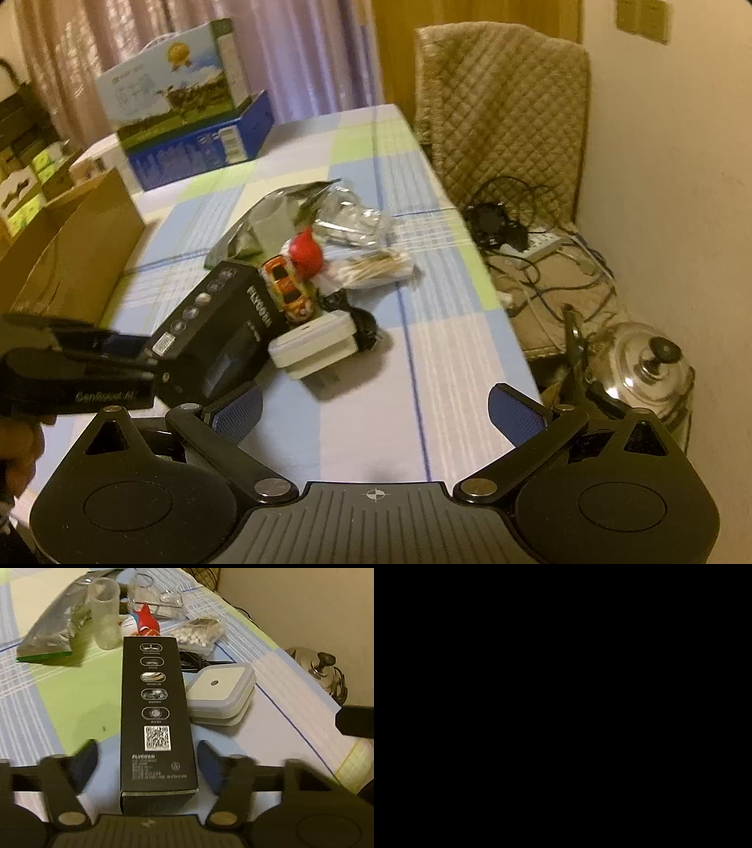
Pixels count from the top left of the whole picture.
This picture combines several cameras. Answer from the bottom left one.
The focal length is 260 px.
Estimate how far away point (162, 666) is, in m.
0.186
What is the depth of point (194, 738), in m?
0.239
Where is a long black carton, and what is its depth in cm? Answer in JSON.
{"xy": [156, 705], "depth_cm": 16.4}
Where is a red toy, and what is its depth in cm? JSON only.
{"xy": [146, 621], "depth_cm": 27.6}
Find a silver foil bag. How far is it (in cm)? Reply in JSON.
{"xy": [61, 618], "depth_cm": 26.5}
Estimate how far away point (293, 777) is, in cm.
7.4
